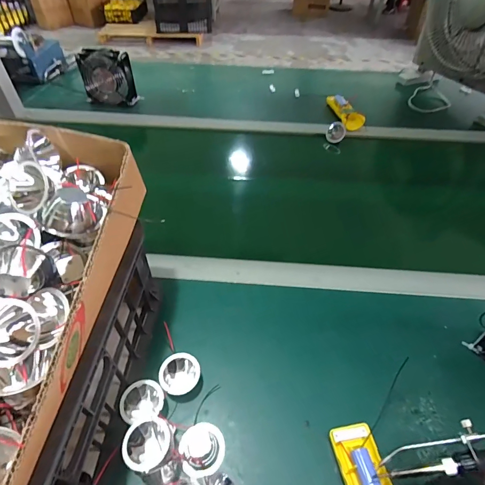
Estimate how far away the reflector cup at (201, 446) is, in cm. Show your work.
Opposite edges: (201, 422), (201, 478)
Real size ≈ 5.9 cm
Size in the image = 478 - 422 = 56 px
Focal length ≈ 330 px
Distance = focal length * real size / size in the image = 330 * 5.9 / 56 = 34.8 cm
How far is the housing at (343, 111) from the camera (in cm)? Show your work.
Opposite edges: (333, 95), (359, 129)
Real size ≈ 11.1 cm
Size in the image = sqrt((359 - 333)^2 + (129 - 95)^2) = 43 px
Distance = focal length * real size / size in the image = 330 * 11.1 / 43 = 85.2 cm
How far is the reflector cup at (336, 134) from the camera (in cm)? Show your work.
Opposite edges: (336, 121), (336, 144)
Real size ≈ 5.3 cm
Size in the image = 144 - 121 = 23 px
Distance = focal length * real size / size in the image = 330 * 5.3 / 23 = 76.0 cm
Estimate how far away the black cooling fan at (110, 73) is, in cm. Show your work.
Opposite edges: (75, 54), (137, 101)
Real size ≈ 19.6 cm
Size in the image = sqrt((137 - 75)^2 + (101 - 54)^2) = 78 px
Distance = focal length * real size / size in the image = 330 * 19.6 / 78 = 82.9 cm
